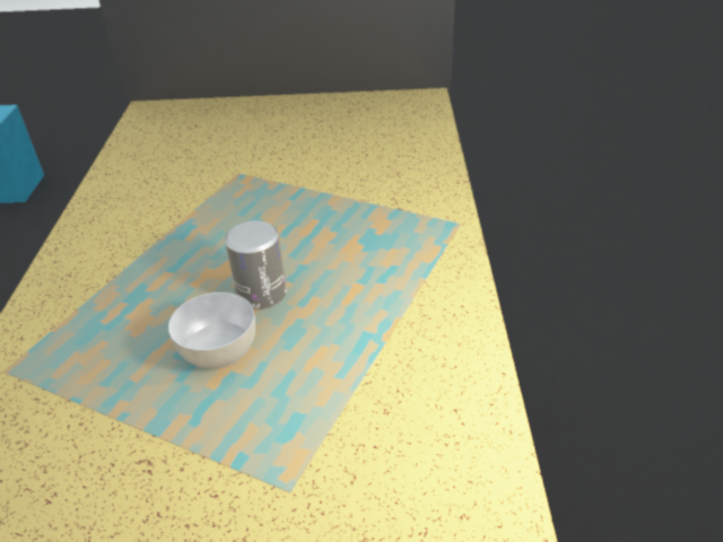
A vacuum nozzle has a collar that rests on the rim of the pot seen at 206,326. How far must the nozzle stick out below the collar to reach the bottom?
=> 0.05 m
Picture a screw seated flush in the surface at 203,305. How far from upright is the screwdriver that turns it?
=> 84 deg
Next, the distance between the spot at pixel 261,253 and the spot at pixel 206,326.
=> 0.13 m
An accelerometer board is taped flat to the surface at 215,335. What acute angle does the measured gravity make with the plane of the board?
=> 90 deg
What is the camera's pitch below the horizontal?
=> 39 deg
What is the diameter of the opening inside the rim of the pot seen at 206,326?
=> 0.11 m
